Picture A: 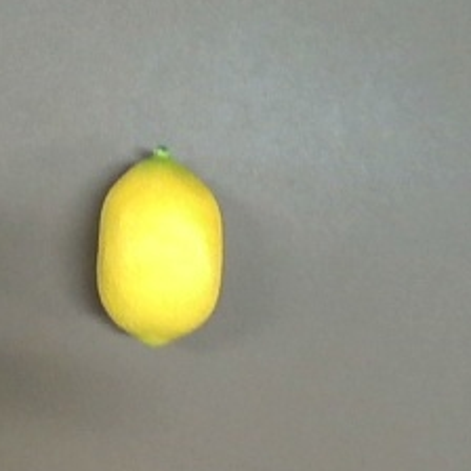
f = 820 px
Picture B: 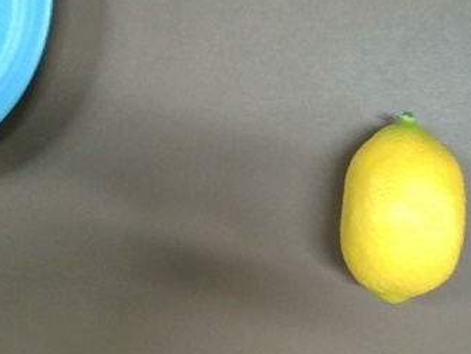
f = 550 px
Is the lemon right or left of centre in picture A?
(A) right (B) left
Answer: B
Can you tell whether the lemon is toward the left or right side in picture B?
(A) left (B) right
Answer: B
